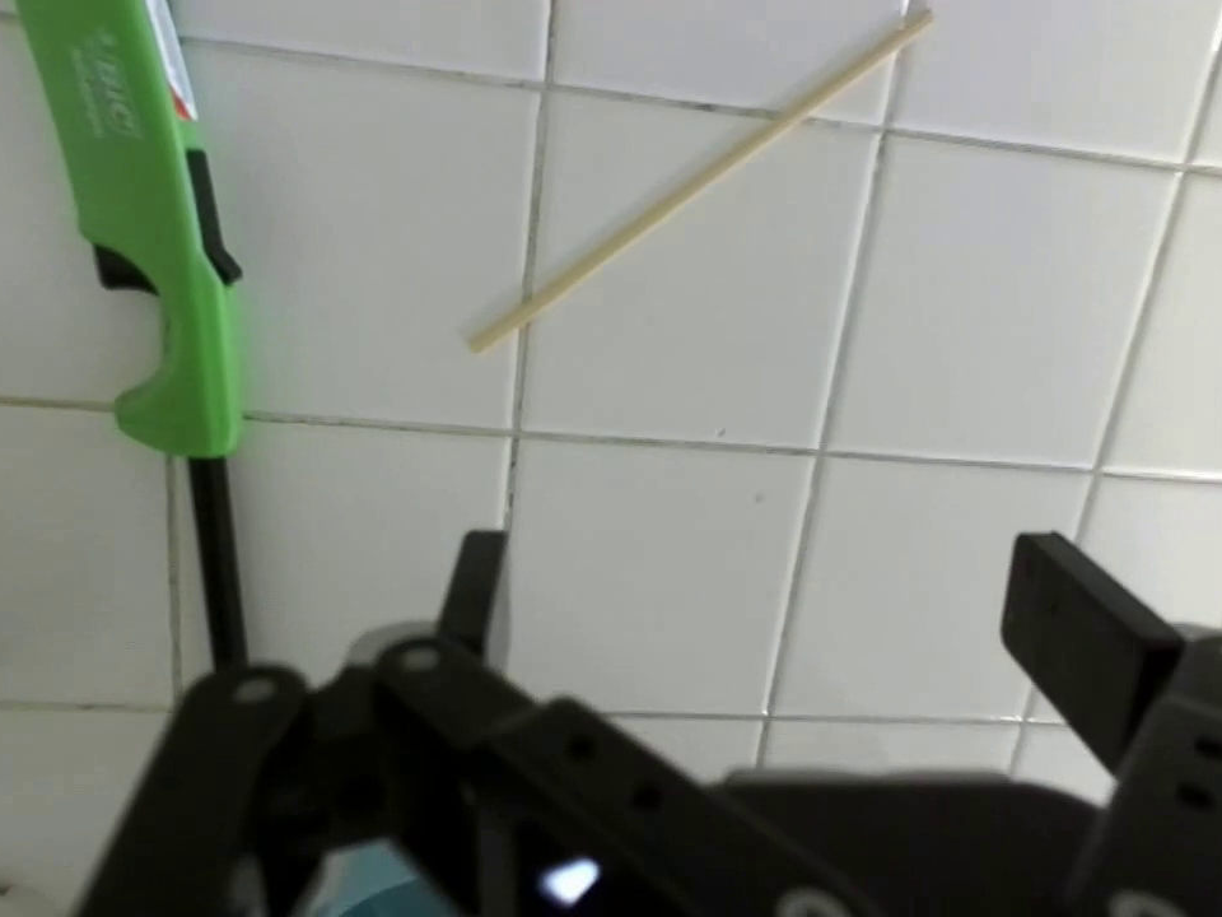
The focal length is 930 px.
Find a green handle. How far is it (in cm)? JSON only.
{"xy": [105, 46], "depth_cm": 23.6}
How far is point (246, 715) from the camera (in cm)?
10.3
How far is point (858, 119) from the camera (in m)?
0.30
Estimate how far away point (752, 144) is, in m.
0.30
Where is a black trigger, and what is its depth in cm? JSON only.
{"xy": [121, 275], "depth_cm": 26.8}
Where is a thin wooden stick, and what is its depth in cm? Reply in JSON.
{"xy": [528, 313], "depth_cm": 30.5}
